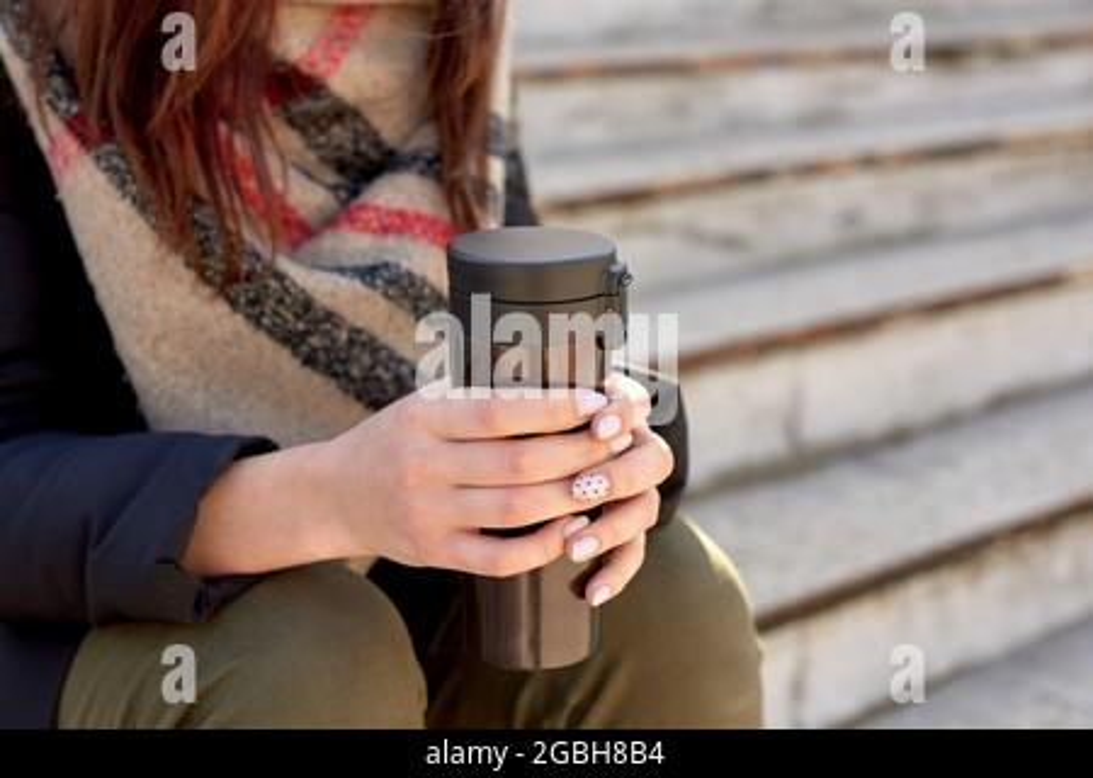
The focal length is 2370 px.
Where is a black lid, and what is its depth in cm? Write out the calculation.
Position in the image: (533, 263)
Edges: (448, 263), (620, 266)
Size in the image = sqrt((620 - 448)^2 + (266 - 263)^2) = 172 px
Physical size ≈ 7.5 cm
Depth = focal length * physical size / size in the image = 2370 * 7.5 / 172 = 103.3 cm
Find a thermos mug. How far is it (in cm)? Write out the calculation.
Position in the image: (540, 300)
Edges: (530, 669), (535, 227)
Size in the image = sqrt((535 - 530)^2 + (669 - 227)^2) = 442 px
Physical size ≈ 19.4 cm
Depth = focal length * physical size / size in the image = 2370 * 19.4 / 442 = 104.0 cm
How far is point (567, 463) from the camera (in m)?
1.046
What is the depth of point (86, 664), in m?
1.151
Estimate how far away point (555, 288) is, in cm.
102.7
